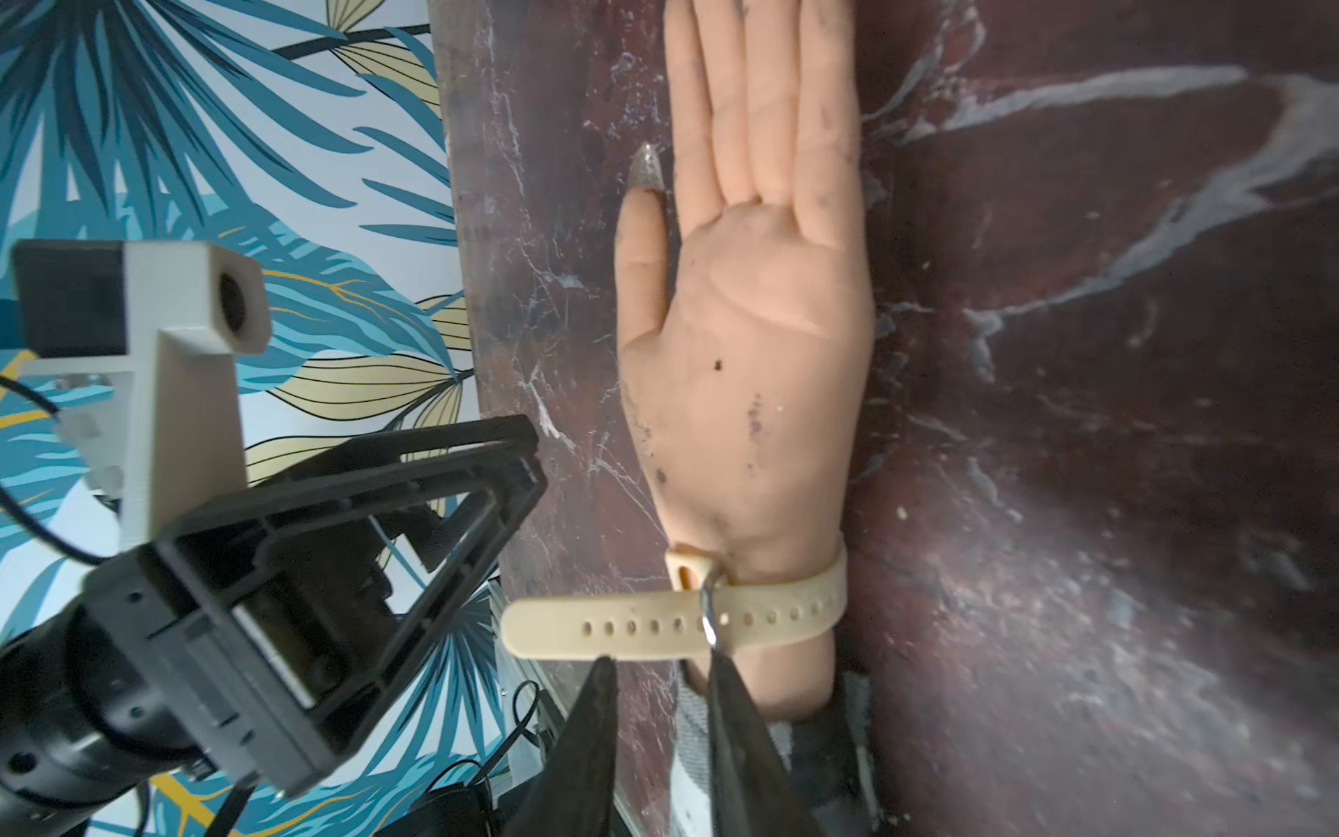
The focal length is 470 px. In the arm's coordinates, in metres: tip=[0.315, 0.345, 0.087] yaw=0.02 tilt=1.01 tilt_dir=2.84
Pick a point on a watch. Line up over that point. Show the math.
Watch: at (767, 615)
Where the gripper would land: (795, 613)
Error right in the image ≈ -0.004 m
Error up in the image ≈ -0.001 m
Image right, in the arm's axes = (cos(yaw), sin(yaw)) = (cos(0.02), sin(0.02)) = (1.000, 0.020)
Image up, in the arm's axes = (-sin(yaw), cos(yaw)) = (-0.020, 1.000)
Move = error right · image right + error up · image up = -0.004 · (1.000, 0.020) + (-0.001) · (-0.020, 1.000) = (-0.004, -0.001) m
New position = tip + move = (0.315, 0.345) + (-0.004, -0.001) = (0.311, 0.344) m
Distance to move = √((-0.004)² + (-0.001)²) = 0.004 m
Lined up before the move (within 0.02 m)? 0.004 < 0.02, so yes
